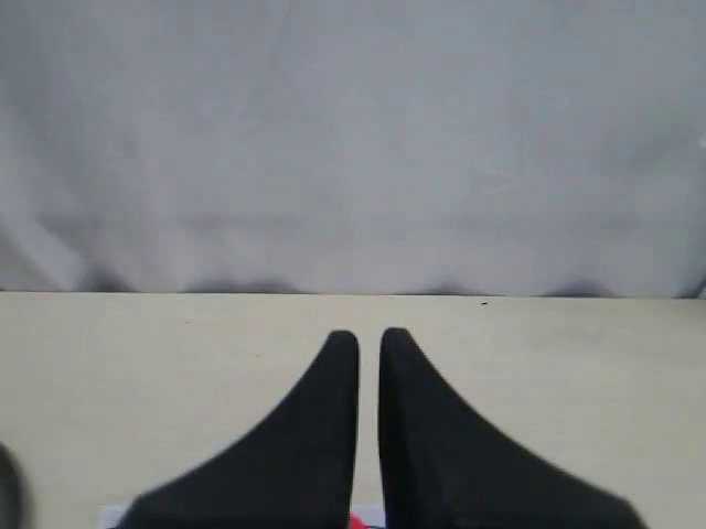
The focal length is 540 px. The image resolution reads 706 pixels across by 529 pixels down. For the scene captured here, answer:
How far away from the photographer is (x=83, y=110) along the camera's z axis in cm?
49.6

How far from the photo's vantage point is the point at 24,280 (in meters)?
0.668

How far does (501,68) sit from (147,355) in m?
0.478

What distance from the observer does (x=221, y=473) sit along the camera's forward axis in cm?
6.2

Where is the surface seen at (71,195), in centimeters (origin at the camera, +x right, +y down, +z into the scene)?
(-29.2, -4.8, 57.0)

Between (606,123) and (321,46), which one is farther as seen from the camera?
(606,123)

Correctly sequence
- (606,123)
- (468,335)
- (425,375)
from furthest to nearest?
(468,335) → (606,123) → (425,375)

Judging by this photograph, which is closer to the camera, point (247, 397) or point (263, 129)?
point (263, 129)

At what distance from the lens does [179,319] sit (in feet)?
2.154

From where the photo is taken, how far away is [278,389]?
0.585m

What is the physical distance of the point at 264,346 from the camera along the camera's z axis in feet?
2.056

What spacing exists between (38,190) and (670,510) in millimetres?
681

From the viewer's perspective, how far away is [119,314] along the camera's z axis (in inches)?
26.08

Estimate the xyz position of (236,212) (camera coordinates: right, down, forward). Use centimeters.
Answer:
(-12.5, -3.3, 58.9)

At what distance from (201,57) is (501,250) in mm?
383

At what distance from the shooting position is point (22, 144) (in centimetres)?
52.4

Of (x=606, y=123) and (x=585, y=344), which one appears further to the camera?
(x=585, y=344)

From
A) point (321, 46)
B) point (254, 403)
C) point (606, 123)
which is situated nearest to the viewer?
point (321, 46)

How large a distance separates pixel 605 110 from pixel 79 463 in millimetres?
595

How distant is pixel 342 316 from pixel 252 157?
231 millimetres

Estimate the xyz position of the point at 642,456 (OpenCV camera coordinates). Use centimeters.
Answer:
(28.1, 20.8, 53.0)

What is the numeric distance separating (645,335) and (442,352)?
0.784 feet

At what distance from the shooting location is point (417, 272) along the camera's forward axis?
0.659 metres
